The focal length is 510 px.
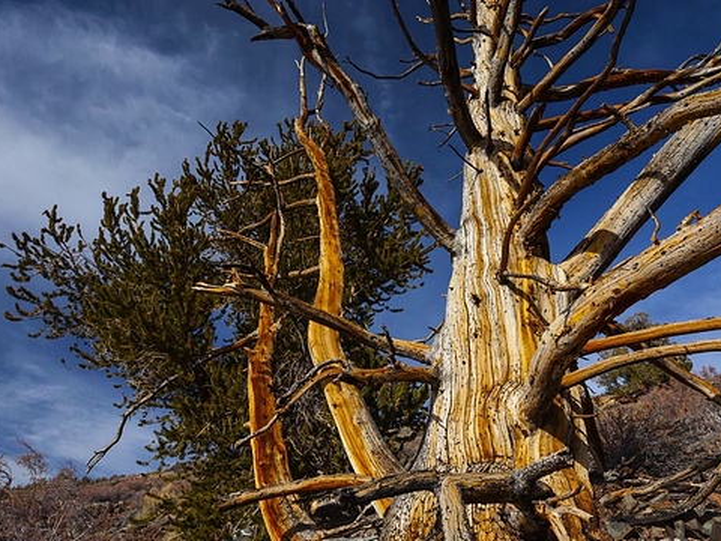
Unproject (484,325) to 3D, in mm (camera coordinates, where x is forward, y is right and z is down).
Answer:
(2621, 620, 277)

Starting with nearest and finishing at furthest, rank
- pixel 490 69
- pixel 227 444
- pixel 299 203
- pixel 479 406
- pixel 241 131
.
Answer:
pixel 479 406 < pixel 490 69 < pixel 299 203 < pixel 227 444 < pixel 241 131

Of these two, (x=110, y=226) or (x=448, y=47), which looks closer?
(x=448, y=47)

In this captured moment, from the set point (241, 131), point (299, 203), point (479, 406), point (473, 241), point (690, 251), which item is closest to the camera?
point (690, 251)

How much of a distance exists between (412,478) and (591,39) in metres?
3.09

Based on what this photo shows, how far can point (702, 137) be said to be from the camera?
248 cm

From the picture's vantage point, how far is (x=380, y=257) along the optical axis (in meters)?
8.14

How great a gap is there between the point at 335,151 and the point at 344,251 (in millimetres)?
1758

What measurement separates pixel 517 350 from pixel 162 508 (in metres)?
6.21

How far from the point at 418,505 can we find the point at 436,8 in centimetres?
225

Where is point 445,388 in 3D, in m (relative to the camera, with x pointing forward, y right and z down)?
(2.53, 0.41, 0.58)

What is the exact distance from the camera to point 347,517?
8.08 metres

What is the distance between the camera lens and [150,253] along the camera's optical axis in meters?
7.53

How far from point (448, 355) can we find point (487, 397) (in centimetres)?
32

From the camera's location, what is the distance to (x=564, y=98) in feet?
13.6

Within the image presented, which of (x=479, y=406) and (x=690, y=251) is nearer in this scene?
(x=690, y=251)

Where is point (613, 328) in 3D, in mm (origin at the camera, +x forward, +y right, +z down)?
(2861, 1365, 314)

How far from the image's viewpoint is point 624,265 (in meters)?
2.12

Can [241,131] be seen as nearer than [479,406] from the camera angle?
No

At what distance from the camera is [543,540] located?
200 cm

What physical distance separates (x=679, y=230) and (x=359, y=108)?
6.31 feet

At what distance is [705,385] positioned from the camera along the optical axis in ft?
7.58

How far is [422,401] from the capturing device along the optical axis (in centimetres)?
739
